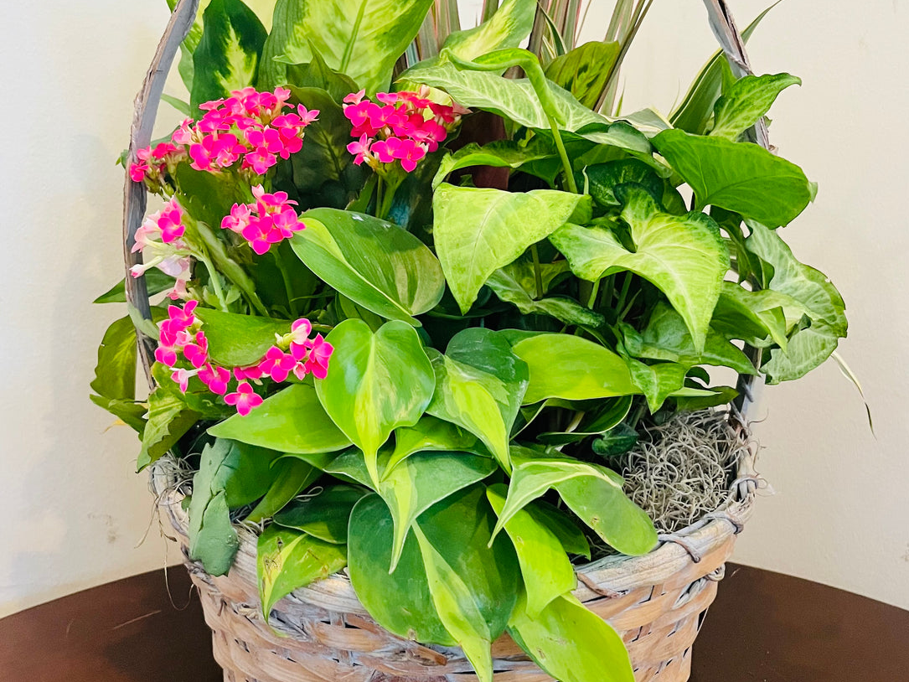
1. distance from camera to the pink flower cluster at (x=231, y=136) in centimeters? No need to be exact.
52
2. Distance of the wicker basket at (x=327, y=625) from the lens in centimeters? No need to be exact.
52
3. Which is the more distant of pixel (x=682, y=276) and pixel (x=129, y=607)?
pixel (x=129, y=607)
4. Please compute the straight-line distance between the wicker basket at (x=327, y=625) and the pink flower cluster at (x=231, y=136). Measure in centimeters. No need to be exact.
21
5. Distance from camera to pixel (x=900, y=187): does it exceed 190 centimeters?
No.
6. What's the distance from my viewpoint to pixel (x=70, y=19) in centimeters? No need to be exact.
79
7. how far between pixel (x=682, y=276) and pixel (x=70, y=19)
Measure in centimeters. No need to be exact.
49
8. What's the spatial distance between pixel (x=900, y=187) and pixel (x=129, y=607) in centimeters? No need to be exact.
58
